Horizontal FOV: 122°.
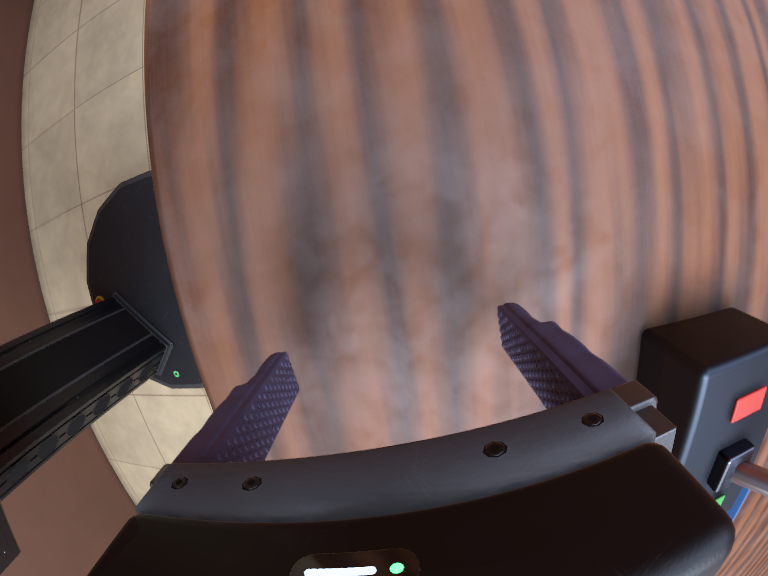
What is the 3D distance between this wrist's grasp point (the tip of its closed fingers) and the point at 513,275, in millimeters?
80

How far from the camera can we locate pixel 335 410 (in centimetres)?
22.6

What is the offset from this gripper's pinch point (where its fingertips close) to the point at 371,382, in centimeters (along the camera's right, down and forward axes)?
(-1.3, 2.6, 3.6)

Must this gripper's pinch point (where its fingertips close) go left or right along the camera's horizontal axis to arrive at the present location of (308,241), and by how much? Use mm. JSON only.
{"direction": "left", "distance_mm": 48}

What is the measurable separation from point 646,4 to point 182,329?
3.315 feet

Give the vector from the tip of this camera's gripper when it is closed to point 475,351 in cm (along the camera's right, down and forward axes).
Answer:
(4.9, 0.5, 2.6)

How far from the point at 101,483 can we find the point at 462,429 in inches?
79.53

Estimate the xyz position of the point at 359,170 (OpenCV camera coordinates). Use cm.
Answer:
(-1.3, -6.4, 18.9)

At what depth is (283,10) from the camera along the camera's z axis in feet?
0.55

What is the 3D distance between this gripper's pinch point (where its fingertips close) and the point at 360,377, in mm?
47

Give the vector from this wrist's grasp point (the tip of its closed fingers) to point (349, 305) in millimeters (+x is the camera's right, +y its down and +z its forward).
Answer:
(-25, -22, 25)

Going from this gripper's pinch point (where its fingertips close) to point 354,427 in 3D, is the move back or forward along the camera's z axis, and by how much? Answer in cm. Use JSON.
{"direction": "forward", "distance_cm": 4.6}

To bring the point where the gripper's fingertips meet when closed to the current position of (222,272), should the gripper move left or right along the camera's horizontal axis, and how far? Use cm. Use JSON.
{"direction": "left", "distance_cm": 10.6}

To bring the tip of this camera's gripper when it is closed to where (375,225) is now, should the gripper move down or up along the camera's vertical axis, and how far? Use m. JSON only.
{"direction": "up", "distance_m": 0.067}

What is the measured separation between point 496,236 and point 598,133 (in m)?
0.09

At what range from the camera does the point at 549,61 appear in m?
0.16

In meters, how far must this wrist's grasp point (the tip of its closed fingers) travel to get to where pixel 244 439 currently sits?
0.09

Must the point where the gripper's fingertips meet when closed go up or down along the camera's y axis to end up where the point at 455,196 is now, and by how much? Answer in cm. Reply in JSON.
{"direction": "up", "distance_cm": 8.2}

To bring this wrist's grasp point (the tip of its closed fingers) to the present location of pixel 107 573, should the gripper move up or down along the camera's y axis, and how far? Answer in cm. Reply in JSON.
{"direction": "down", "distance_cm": 2.0}

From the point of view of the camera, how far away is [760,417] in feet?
0.43
